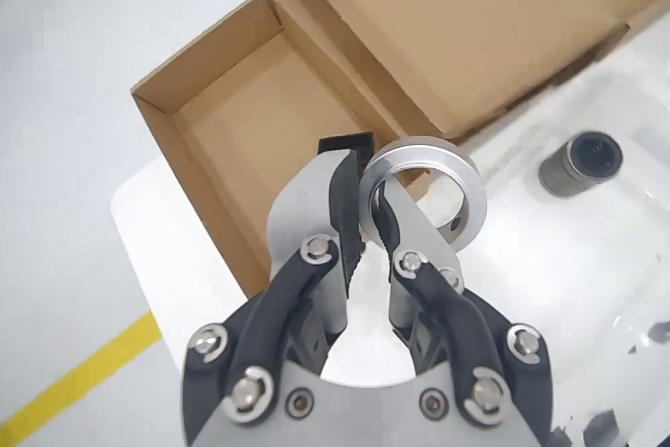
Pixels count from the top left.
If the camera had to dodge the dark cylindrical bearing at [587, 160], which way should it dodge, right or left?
left
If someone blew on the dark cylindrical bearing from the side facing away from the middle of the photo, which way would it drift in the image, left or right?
left
